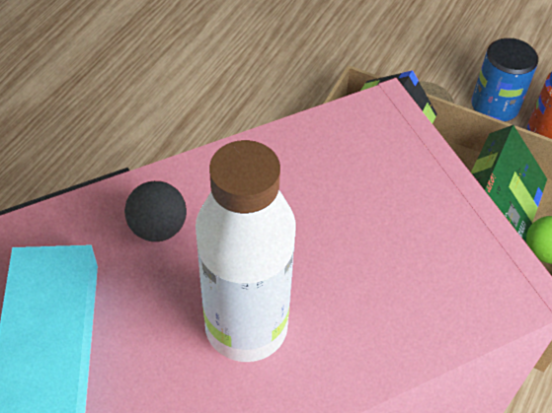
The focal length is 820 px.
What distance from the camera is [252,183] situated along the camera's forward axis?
0.338 meters

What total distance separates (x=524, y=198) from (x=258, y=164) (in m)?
0.788

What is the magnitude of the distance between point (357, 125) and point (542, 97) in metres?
0.698

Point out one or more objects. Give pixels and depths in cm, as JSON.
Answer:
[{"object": "bottle", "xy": [245, 252], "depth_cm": 36.0}, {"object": "ball", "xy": [155, 211], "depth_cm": 46.2}, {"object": "can", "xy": [505, 78], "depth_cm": 115.7}]

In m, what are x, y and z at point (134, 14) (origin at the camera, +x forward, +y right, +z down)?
(1.355, -0.235, -0.321)

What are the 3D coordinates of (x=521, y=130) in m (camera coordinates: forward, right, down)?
(1.126, 0.340, -0.105)

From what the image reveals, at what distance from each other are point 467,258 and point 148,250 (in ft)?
0.624

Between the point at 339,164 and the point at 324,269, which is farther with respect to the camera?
the point at 339,164

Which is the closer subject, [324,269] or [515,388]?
[324,269]

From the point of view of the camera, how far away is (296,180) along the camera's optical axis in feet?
1.700

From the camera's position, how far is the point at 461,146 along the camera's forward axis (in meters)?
1.201

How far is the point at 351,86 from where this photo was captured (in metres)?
1.216

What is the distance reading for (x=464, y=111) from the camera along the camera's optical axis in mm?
1148

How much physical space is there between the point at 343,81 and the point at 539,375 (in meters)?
0.485

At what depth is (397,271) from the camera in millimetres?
481

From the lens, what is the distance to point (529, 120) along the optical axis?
1213 mm

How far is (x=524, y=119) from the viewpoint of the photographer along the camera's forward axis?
1239 millimetres
